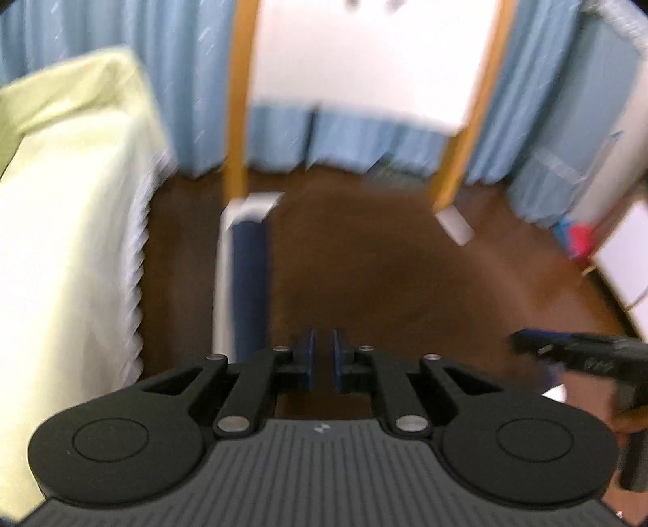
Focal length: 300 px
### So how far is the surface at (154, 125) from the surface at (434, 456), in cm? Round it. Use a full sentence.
Measured in 3D, the distance from the surface at (154, 125) to the surface at (434, 456) is 99 cm.

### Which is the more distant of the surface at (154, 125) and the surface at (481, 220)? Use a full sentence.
Of the two, the surface at (154, 125) and the surface at (481, 220), the farther is the surface at (481, 220).

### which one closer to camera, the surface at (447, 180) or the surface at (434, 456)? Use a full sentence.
Out of the surface at (447, 180) and the surface at (434, 456), closest to the camera is the surface at (434, 456).

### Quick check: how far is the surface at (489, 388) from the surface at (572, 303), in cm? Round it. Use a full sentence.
The surface at (489, 388) and the surface at (572, 303) are 151 cm apart.

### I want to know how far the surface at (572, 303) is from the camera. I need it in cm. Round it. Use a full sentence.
The photo places the surface at (572, 303) at a depth of 106 cm.

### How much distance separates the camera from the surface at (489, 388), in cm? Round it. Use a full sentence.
Looking through the camera, the surface at (489, 388) is about 7 cm away.

